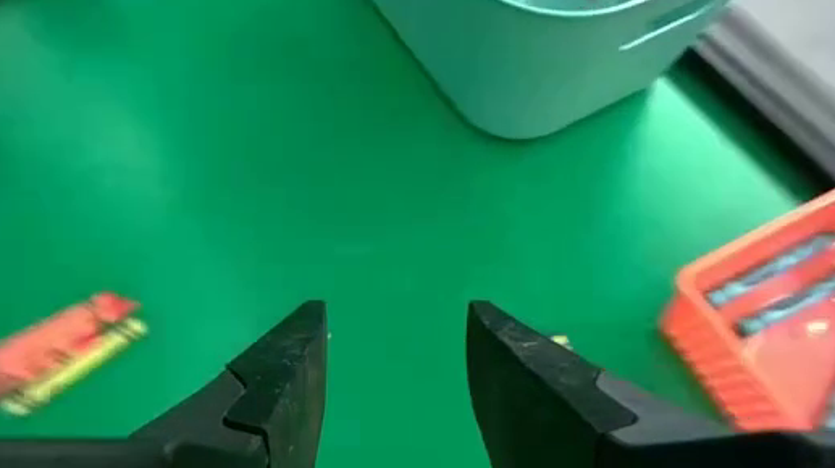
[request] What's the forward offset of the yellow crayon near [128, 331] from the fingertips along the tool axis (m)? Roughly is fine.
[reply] 0.16 metres.
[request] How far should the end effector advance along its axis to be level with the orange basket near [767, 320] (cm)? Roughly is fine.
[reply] 14 centimetres in the pointing direction.
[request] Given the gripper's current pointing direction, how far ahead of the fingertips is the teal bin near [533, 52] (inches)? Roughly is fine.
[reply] 6 inches.
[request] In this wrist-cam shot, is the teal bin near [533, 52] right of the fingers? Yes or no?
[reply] Yes.
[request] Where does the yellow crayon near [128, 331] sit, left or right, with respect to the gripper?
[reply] Should be left.
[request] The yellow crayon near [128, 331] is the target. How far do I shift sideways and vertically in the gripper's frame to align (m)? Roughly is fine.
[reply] It's 0.14 metres left and 0.09 metres down in the gripper's frame.
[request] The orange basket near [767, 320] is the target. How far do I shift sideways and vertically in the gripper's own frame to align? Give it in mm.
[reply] In the end effector's frame, pointing the fingers straight at the orange basket near [767, 320] calls for a shift of 202 millimetres right and 77 millimetres down.
